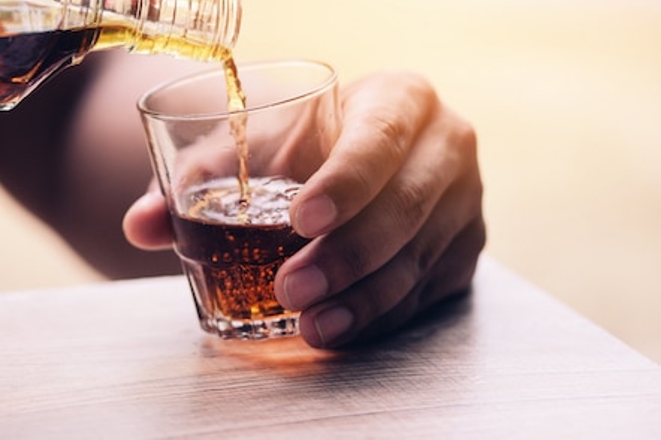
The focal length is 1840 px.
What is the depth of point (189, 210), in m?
0.632
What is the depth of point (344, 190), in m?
0.607
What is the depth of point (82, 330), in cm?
65.3
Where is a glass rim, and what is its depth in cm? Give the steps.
Position in the image: (241, 71)
Opposite edges: (138, 107), (337, 74)
Apparent size = √((337 − 138)² + (107 − 74)²) = 202 px
Actual size ≈ 7.0 cm
Distance = focal length × actual size ÷ apparent size = 1840 × 7.0 ÷ 202 = 63.8 cm
